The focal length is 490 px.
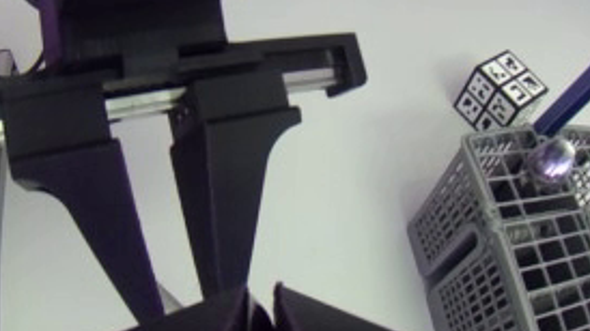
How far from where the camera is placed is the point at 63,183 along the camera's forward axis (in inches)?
4.64

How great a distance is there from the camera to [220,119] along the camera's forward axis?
138mm

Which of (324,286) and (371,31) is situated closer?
(324,286)

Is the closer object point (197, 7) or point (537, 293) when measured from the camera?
point (197, 7)

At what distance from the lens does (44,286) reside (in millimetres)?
319

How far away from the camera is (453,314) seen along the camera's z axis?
0.316 meters

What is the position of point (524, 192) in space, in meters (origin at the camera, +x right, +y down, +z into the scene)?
(0.146, 0.017, 0.287)

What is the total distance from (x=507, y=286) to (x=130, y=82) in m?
0.227

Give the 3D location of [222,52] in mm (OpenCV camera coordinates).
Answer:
(-21, -34, 142)

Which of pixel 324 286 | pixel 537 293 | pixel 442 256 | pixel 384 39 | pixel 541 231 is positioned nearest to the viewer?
pixel 537 293

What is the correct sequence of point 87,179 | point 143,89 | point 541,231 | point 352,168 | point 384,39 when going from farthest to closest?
point 384,39
point 352,168
point 541,231
point 143,89
point 87,179

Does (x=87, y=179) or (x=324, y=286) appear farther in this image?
(x=324, y=286)

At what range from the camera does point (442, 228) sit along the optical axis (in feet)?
1.084

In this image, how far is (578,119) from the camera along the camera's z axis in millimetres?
509

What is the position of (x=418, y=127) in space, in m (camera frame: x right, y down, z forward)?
(0.118, -0.036, 0.457)

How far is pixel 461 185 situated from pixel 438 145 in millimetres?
154

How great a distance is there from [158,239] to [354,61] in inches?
9.40

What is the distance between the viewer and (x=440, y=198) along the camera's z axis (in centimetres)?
33.2

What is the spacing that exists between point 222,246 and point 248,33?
38.9cm

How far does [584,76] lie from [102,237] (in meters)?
0.277

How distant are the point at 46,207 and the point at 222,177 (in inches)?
11.05

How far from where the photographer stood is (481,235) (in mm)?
282

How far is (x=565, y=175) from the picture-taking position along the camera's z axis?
266 mm
